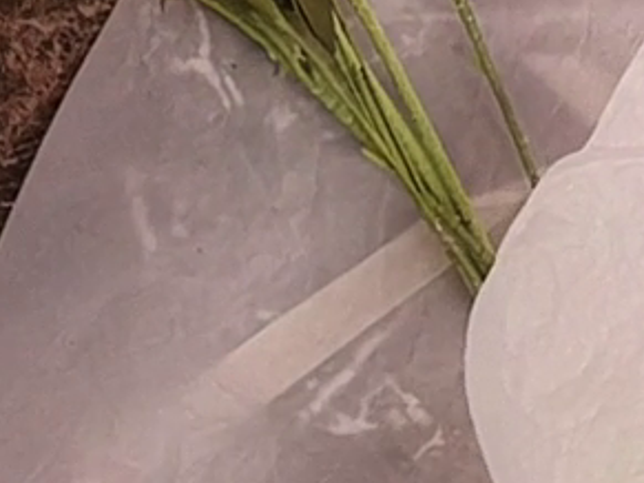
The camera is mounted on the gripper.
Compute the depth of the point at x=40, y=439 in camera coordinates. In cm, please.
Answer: About 27.7 cm.
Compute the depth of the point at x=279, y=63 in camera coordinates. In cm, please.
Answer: About 31.2 cm.
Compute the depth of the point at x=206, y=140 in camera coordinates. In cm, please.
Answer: About 31.5 cm.
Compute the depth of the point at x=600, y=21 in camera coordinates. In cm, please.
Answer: About 37.2 cm.
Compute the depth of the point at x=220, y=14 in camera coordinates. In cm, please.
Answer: About 30.9 cm.
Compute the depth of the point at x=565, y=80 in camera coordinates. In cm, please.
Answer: About 35.9 cm.
